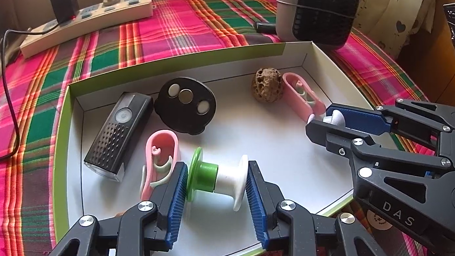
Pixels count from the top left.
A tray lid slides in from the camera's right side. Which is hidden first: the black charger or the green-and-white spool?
the green-and-white spool
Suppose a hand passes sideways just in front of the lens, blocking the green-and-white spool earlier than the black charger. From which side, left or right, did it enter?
right
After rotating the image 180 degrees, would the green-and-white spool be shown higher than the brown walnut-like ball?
yes
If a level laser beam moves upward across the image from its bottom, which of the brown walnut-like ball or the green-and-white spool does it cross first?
the green-and-white spool
